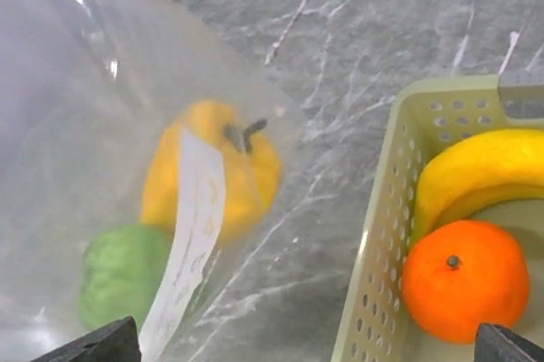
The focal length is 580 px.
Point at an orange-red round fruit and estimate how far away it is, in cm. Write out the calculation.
Location: (466, 286)
Edges: (406, 305), (522, 257)
Apparent size = √((522 - 406)² + (305 - 257)²) = 126 px
Physical size ≈ 7.1 cm
Distance from the camera = focal length × physical size / apparent size = 580 × 7.1 / 126 = 32.7 cm
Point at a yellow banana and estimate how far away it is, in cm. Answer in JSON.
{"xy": [505, 165], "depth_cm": 34.4}
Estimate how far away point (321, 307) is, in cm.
43.1
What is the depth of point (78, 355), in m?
0.116
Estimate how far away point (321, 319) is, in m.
0.427
